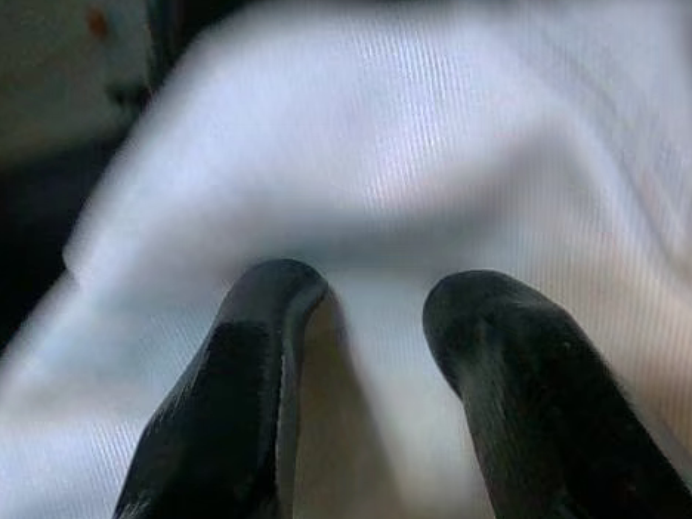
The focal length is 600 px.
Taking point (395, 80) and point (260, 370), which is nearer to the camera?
point (260, 370)

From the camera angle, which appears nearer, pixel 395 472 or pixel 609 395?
pixel 609 395

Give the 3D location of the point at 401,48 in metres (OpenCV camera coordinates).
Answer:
(0.009, -0.034, 0.097)

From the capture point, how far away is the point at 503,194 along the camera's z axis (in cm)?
10.1

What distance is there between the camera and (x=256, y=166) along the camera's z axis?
0.100m

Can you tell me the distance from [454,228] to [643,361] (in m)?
0.038

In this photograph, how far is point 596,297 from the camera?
0.101 metres

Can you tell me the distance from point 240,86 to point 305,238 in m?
0.028

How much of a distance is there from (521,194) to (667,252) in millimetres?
27

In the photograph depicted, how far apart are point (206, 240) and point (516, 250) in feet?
0.175

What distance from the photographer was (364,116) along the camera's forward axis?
9.7 centimetres

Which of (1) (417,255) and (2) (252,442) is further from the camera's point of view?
(1) (417,255)

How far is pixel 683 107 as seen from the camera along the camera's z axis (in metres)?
0.104

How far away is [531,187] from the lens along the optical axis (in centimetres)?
10.1

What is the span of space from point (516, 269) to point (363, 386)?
0.111 feet

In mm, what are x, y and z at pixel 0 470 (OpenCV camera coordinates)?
(-63, 39, 107)

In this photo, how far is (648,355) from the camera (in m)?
0.100

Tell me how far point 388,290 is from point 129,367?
0.047m

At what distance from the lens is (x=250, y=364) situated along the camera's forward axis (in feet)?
0.226

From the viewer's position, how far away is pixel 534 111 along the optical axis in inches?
3.85

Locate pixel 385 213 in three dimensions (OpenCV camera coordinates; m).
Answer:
(0.007, -0.008, 0.100)
